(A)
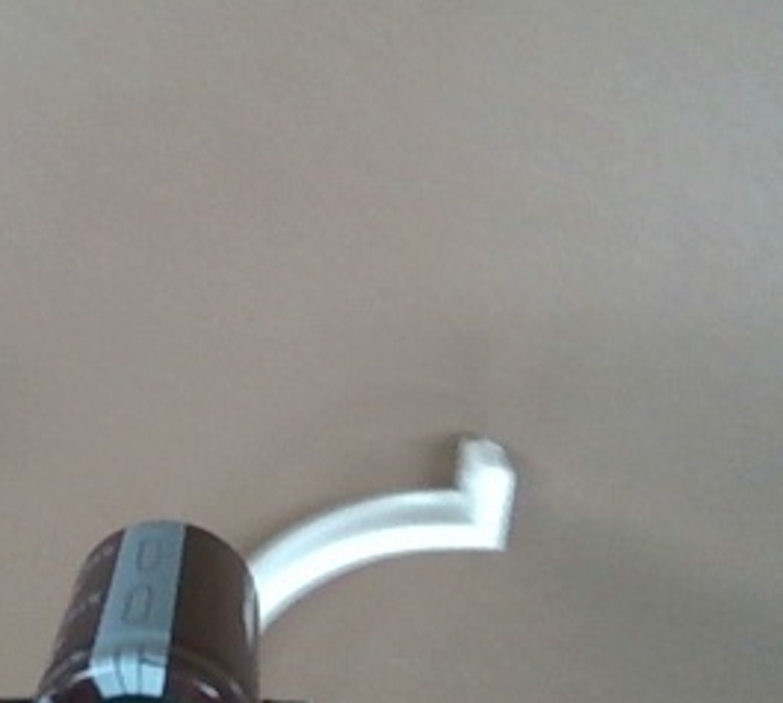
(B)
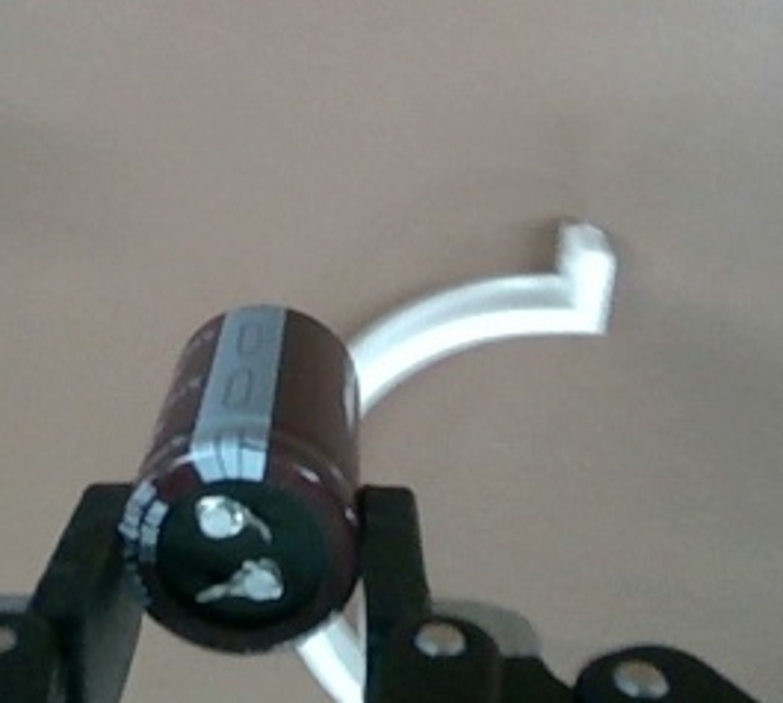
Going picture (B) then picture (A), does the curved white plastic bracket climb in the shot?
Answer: no
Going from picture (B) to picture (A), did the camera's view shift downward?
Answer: no
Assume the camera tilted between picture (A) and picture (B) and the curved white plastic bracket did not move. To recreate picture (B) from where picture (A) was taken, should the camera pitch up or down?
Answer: down
